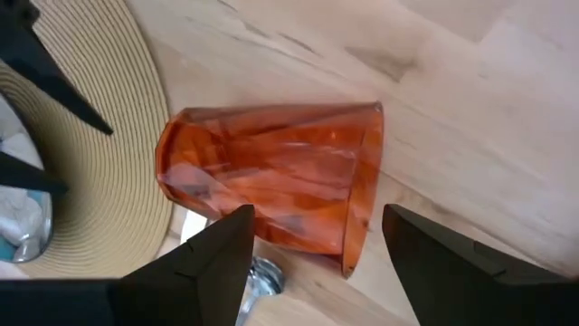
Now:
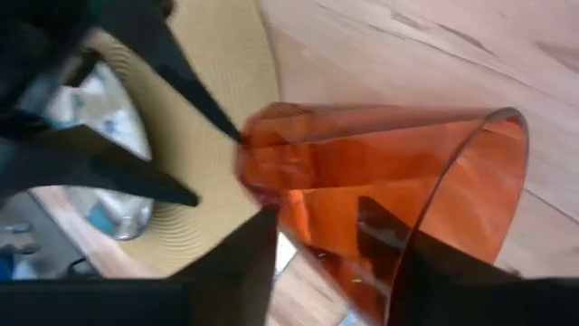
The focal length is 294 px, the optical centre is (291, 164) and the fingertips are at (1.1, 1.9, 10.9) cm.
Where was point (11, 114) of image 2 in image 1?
out of view
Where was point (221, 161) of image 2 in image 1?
[115, 165]
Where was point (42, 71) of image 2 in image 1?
out of view
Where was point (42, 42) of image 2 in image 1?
out of view
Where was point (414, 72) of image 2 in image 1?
[269, 73]
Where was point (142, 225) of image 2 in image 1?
[43, 241]
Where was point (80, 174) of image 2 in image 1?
out of view
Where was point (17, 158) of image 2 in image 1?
out of view
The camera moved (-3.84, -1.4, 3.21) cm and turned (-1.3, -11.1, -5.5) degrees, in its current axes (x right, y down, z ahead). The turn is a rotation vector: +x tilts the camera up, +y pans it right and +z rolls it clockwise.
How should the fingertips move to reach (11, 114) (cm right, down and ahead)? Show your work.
In image 1: out of view, so can't triangulate
Estimated depth ≈ 11.2 cm
Right of the camera = (x − centre x) × depth ÷ focal length = (11 − 291) × 11.2 ÷ 294 = -10.7 cm
Down from the camera = (y − centre y) × depth ÷ focal length = (114 − 164) × 11.2 ÷ 294 = -1.9 cm
From the fingertips = (right, down, depth) − fingertips = (-10.7, -1.9, 11.2) − (1.1, 1.9, 10.9) = (-11.8, -3.8, 0.3) cm
Would closing now pinch that exact spot? no
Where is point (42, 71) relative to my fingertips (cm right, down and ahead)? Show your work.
In image 1: out of view, so can't triangulate
Estimated depth ≈ 11.2 cm
Right of the camera = (x − centre x) × depth ÷ focal length = (42 − 291) × 11.2 ÷ 294 = -9.5 cm
Down from the camera = (y − centre y) × depth ÷ focal length = (71 − 164) × 11.2 ÷ 294 = -3.5 cm
From the fingertips = (right, down, depth) − fingertips = (-9.5, -3.5, 11.2) − (1.1, 1.9, 10.9) = (-10.6, -5.4, 0.3) cm
Would closing now pinch that exact spot? no
